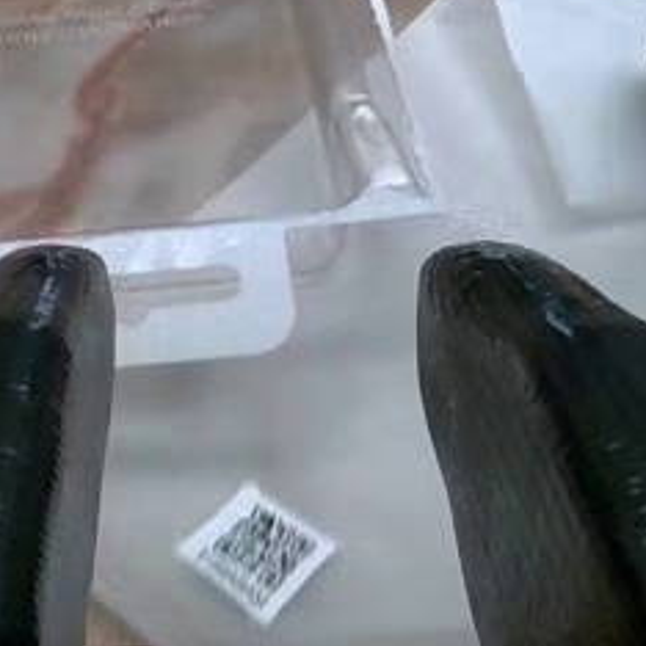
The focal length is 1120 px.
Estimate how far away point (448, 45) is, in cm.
22.1
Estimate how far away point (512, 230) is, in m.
0.18
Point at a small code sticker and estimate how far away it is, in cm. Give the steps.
Pixel: (258, 550)
Edges: (214, 514), (302, 589)
Span in pixels = √((302 - 214)² + (589 - 514)²) = 116 px
Actual span ≈ 1.5 cm
Distance from the camera = focal length × actual span / span in pixels = 1120 × 1.5 / 116 = 14.5 cm
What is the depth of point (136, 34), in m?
0.23
